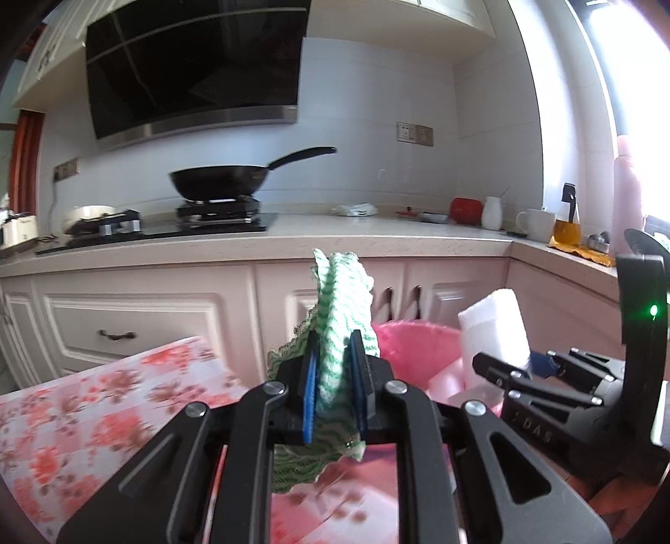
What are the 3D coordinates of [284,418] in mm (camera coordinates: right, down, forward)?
(-15, 44, 70)

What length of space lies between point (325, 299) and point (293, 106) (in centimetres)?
89.0

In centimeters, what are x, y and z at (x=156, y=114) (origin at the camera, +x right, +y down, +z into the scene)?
(-65.7, -59.6, 64.8)

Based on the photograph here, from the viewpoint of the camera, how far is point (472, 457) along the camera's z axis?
4.6 centimetres

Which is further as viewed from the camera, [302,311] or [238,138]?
[238,138]

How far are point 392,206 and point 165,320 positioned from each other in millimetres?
903

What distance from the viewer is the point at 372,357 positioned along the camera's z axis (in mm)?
94

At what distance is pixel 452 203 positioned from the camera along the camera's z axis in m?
0.85

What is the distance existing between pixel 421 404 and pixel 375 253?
1.287 feet

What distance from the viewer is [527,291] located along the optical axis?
47.3 cm

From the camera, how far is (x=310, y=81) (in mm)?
819

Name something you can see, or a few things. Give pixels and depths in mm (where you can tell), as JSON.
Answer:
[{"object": "floral bench", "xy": [84, 401]}, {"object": "green-striped cloth", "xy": [344, 309], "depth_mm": 112}]

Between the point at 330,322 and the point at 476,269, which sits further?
the point at 476,269

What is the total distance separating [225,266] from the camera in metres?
0.44

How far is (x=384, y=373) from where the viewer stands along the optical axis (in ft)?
0.28

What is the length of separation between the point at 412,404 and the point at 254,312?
1.469 ft

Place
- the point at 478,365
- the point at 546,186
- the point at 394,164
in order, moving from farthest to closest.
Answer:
1. the point at 394,164
2. the point at 546,186
3. the point at 478,365

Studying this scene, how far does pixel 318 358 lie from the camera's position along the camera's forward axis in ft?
0.32
